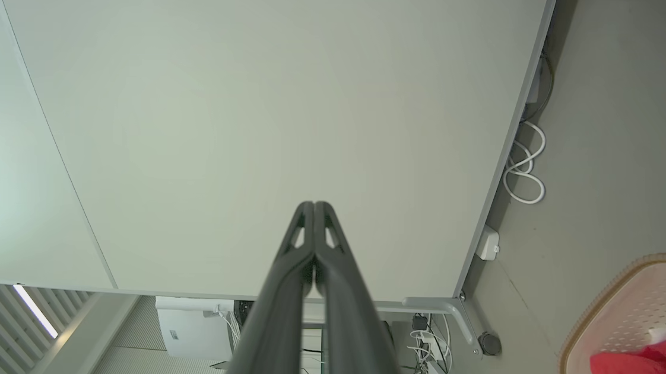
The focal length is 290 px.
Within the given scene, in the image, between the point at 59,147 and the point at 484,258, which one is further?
the point at 484,258

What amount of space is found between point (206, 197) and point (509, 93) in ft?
2.632

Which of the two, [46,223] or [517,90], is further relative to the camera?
[46,223]

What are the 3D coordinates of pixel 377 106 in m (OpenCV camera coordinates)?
(0.103, -0.187, 0.683)

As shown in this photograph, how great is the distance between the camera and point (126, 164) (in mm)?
733

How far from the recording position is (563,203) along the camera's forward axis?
64.4 cm

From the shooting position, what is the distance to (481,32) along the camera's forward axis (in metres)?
0.617

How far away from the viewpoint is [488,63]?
0.646 metres

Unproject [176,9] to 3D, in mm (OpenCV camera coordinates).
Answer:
(-321, -367, 573)

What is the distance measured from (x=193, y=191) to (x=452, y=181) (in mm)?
702

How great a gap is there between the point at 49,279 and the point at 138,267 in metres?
0.375

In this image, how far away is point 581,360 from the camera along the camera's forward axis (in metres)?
0.420

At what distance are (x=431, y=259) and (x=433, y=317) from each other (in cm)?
62.3

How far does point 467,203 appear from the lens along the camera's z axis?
0.817 meters

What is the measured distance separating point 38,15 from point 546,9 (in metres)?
1.070

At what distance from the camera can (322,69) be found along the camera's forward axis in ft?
2.106

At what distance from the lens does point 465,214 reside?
0.834 m

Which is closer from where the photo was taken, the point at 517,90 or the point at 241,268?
the point at 517,90

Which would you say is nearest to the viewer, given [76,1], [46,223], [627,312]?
[627,312]

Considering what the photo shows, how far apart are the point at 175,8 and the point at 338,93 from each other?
379 millimetres

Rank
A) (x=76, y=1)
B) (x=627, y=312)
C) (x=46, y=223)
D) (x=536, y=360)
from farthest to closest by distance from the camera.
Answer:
(x=46, y=223), (x=536, y=360), (x=76, y=1), (x=627, y=312)

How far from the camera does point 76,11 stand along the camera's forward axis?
55.9cm

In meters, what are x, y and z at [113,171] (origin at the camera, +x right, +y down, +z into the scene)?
(-0.597, -0.043, 0.742)
